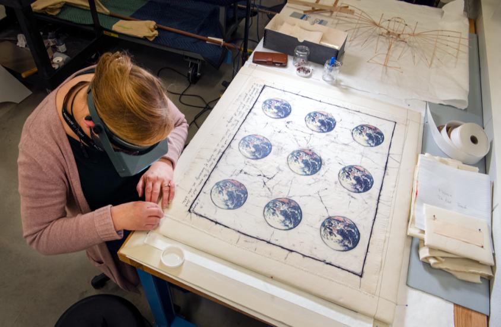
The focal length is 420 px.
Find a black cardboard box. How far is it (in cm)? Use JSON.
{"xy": [293, 41], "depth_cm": 158.0}
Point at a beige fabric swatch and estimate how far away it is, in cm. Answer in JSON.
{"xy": [454, 264], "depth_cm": 102.9}
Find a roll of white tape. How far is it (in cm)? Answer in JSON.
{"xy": [460, 140], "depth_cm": 126.1}
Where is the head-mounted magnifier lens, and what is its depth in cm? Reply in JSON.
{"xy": [123, 148], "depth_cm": 95.6}
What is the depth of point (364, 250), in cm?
104.6
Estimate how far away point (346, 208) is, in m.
1.124
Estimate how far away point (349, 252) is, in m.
1.041
